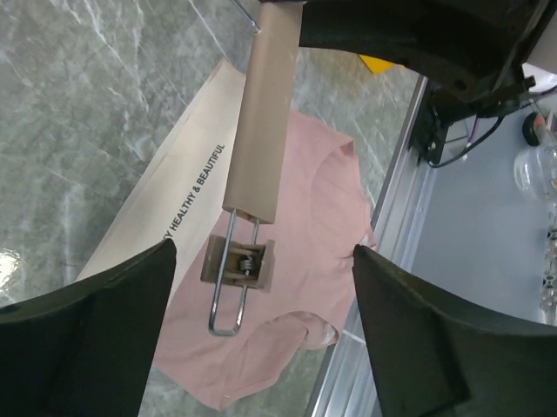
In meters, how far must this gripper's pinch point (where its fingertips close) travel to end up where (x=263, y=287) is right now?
0.020

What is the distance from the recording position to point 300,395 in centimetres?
36.9

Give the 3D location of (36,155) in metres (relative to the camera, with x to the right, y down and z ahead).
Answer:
(-0.191, -0.044, 0.266)

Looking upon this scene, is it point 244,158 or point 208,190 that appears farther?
point 208,190

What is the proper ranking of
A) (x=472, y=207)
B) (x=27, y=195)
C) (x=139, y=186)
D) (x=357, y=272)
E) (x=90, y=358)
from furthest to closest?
(x=472, y=207) > (x=139, y=186) > (x=27, y=195) > (x=357, y=272) > (x=90, y=358)

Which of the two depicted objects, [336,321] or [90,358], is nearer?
[90,358]

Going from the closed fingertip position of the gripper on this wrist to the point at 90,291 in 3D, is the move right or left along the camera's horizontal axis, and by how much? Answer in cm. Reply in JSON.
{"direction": "left", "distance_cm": 4.4}

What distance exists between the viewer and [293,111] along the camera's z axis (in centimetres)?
40.6

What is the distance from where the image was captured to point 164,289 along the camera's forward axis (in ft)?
0.449

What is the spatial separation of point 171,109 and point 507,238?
66.8 centimetres

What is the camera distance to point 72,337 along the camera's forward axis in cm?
7.7

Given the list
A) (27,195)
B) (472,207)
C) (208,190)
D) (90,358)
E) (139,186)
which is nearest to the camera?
(90,358)

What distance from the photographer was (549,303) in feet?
2.387

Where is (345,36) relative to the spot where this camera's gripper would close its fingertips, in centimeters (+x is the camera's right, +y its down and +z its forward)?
(4.3, -11.2, 3.4)

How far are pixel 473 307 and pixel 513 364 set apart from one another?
0.034 m

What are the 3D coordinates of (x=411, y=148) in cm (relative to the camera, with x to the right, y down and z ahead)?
(20.9, -9.8, 53.0)

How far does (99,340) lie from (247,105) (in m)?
0.114

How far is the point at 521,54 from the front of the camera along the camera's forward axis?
6.28 inches

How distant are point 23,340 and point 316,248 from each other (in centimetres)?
35.2

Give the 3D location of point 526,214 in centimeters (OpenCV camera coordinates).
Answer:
(53.9, 0.7, 72.7)

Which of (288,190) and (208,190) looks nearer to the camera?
(208,190)

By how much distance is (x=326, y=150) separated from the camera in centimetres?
41.8

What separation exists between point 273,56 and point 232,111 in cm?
20.1

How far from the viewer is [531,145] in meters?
0.764

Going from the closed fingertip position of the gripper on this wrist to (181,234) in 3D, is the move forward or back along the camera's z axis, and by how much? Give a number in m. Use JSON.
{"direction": "forward", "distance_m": 0.167}

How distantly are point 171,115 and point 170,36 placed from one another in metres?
0.083

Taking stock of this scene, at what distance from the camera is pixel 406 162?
1.702 ft
